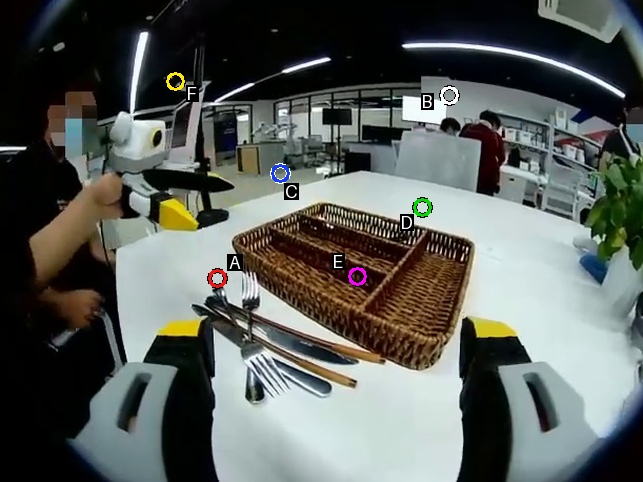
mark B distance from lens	11.2 ft
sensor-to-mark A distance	1.1 ft
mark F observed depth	10.7 ft
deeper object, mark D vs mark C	mark C
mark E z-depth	1.0 ft
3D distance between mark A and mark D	1.9 ft
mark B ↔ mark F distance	20.3 ft
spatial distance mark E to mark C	16.1 ft
